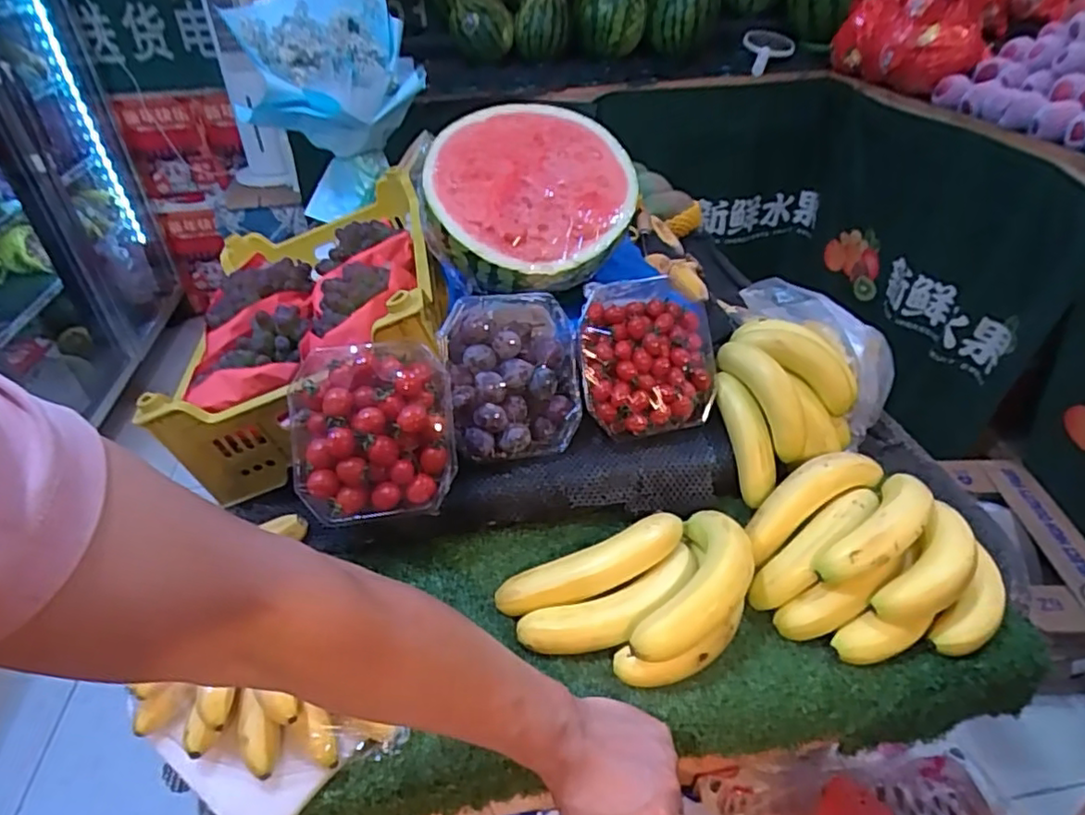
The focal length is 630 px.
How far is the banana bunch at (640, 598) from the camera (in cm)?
51.9
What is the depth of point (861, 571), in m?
0.509
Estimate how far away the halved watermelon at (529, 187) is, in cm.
66.6
